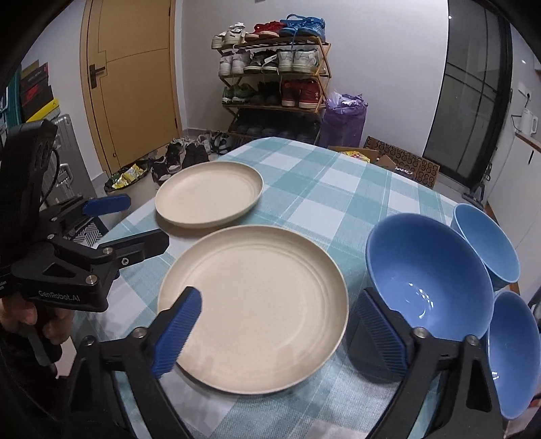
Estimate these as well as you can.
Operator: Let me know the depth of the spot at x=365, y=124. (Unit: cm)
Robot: about 105.4 centimeters
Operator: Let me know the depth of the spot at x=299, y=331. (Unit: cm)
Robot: about 19.4 centimeters
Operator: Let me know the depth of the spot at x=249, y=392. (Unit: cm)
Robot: about 12.5 centimeters
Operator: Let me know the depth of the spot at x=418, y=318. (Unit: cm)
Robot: about 19.5 centimeters
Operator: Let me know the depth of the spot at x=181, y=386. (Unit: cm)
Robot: about 14.5 centimeters
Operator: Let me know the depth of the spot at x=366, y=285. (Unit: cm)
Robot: about 24.4 centimeters
